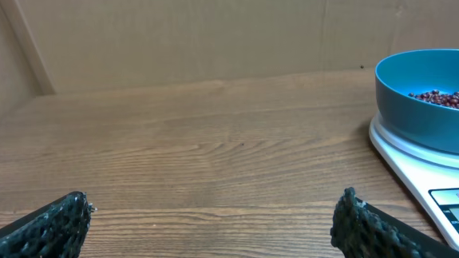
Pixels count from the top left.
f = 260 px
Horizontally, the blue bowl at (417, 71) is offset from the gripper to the right.
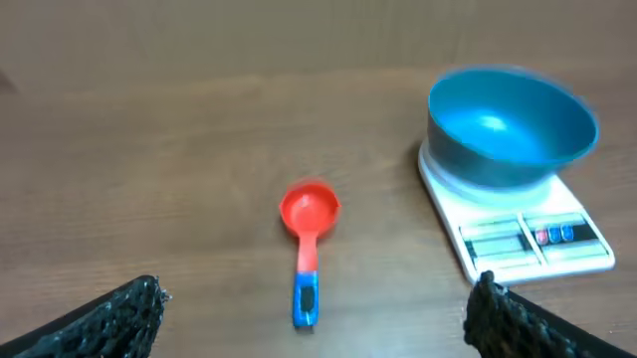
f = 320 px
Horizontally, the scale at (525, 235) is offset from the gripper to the right.
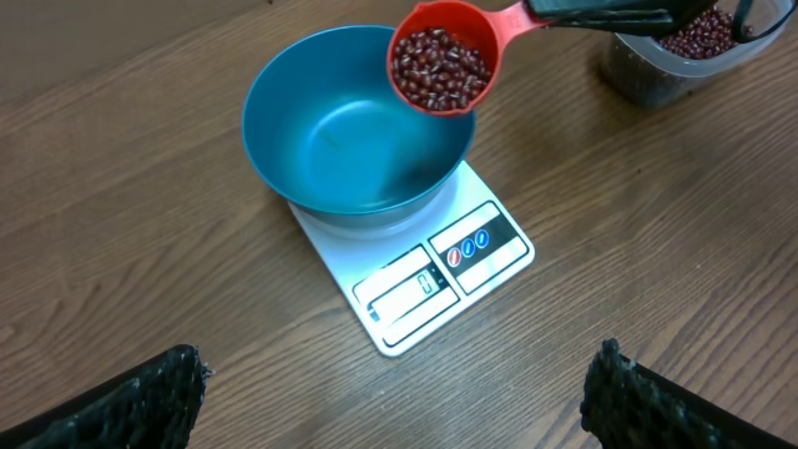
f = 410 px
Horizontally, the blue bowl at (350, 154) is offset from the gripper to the left.
